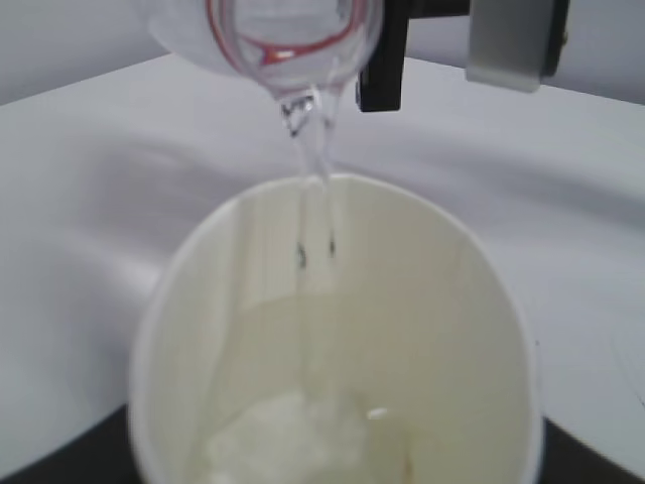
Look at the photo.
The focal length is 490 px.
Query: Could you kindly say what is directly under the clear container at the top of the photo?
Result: An open white cup is under the clear container.
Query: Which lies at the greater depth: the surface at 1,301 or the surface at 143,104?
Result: The surface at 143,104.
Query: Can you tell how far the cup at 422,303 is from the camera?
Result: 0.117 m.
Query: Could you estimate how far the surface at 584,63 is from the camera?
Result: 0.570 m.
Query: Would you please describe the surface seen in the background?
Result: A plain, pale grey-white surface
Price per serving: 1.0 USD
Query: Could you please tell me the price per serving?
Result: 1.0 USD
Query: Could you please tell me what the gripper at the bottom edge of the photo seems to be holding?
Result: It seems to be holding a white, open-topped cup.
